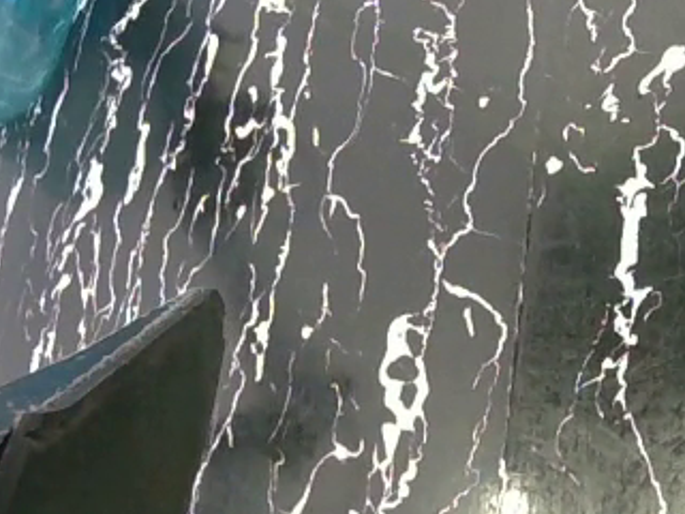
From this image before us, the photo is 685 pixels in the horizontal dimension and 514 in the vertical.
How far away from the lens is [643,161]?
26.8 cm

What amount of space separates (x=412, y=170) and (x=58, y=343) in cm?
28.9

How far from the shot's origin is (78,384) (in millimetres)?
107

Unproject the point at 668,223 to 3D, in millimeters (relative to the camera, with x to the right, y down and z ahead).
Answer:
(104, -10, 255)

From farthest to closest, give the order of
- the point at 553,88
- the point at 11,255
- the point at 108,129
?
1. the point at 11,255
2. the point at 108,129
3. the point at 553,88

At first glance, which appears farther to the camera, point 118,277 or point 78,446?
point 118,277

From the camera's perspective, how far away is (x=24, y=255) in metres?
0.616

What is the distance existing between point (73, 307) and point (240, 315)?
0.171 m

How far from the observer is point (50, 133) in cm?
64.6

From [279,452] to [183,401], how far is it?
0.238 m

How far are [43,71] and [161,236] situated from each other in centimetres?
25.5

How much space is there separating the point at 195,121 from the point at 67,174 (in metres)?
0.151

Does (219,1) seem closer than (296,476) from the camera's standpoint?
No

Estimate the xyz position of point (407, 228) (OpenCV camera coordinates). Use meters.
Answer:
(0.027, -0.012, 0.343)

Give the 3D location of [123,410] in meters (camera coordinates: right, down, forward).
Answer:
(-0.028, 0.019, 0.114)

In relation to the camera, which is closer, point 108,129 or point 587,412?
point 587,412

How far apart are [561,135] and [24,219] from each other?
454 mm

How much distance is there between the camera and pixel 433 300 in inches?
12.70

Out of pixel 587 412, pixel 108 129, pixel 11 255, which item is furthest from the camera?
pixel 11 255

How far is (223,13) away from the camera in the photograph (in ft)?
1.658

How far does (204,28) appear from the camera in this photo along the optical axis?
0.516 metres

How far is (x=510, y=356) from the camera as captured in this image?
289 mm

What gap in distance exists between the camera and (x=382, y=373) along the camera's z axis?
13.11 inches
